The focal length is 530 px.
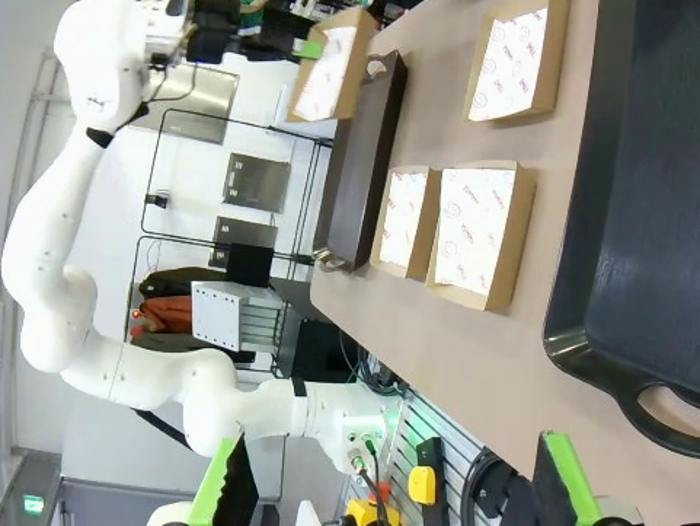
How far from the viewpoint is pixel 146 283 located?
13.548 ft

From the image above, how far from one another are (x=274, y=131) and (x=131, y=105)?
3.861 metres

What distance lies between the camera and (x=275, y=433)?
3.181 feet

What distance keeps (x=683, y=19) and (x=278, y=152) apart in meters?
4.242

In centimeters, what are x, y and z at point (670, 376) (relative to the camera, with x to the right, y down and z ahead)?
(20.9, 7.2, 29.6)

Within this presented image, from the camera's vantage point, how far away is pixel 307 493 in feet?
12.349

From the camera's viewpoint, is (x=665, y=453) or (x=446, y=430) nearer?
(x=665, y=453)

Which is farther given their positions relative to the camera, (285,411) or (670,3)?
(285,411)

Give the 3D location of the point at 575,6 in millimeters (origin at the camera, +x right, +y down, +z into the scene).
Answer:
(219, -259, 451)

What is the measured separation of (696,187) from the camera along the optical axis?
0.299 m

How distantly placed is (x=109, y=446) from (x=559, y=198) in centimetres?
444.4

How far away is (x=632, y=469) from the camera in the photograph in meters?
0.310

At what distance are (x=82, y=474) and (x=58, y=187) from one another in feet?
13.939

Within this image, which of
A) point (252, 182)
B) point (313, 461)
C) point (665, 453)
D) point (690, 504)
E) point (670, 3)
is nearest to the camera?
point (690, 504)

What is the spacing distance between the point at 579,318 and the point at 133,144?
4.195 m

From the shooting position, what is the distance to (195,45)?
2.021ft

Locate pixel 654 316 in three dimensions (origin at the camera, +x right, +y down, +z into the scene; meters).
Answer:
(0.207, 0.034, 0.318)

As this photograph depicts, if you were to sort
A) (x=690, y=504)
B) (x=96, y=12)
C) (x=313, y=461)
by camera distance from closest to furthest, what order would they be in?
(x=690, y=504), (x=96, y=12), (x=313, y=461)

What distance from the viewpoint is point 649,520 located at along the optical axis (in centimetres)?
28.2

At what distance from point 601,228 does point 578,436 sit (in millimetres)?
164

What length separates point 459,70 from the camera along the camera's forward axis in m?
0.668

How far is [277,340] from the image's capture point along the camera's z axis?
2.059m

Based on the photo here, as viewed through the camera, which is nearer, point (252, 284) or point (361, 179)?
point (361, 179)
